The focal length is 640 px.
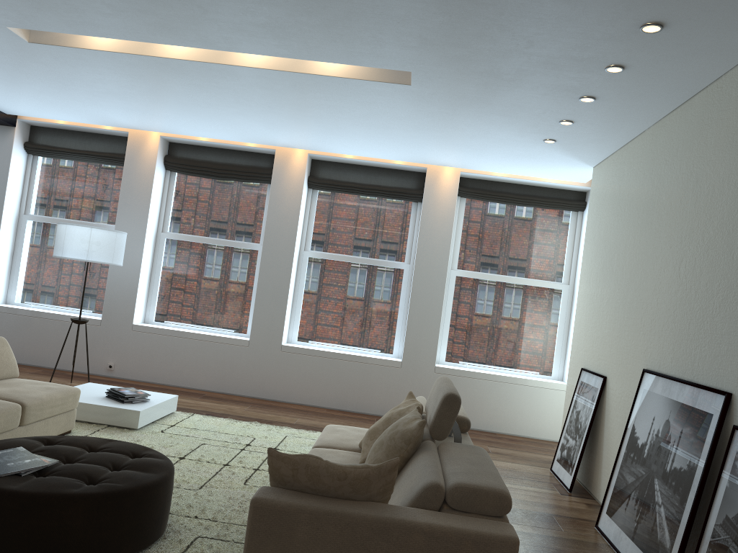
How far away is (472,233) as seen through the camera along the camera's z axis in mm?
7934

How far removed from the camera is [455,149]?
21.5 feet

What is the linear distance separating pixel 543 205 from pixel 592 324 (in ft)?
7.57

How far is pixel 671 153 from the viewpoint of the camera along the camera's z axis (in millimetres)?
4526

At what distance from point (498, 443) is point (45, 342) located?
5514mm

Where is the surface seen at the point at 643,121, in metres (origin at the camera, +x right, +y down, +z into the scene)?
(2.11, -1.19, 4.91)

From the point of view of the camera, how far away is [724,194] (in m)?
3.66

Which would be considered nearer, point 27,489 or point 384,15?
point 27,489

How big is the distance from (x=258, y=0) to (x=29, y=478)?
279 cm

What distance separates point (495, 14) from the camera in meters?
3.47

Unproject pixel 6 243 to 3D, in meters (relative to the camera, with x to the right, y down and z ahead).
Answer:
(-4.57, -0.41, 8.04)

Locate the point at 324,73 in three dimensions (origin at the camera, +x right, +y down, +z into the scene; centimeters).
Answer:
(-34, -154, 484)

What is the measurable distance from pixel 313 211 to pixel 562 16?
16.4 ft

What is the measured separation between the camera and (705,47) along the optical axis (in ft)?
11.6

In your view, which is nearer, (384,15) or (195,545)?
(195,545)

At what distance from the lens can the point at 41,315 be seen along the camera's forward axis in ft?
25.6

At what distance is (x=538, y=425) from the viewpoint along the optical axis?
7431mm

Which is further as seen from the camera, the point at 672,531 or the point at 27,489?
the point at 672,531

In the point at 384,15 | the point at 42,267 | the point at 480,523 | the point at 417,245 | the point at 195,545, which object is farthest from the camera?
the point at 42,267

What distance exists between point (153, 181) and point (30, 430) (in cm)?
409

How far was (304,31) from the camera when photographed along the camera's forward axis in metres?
4.05

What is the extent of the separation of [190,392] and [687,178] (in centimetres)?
568

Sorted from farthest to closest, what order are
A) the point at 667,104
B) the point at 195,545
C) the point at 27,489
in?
the point at 667,104 → the point at 195,545 → the point at 27,489
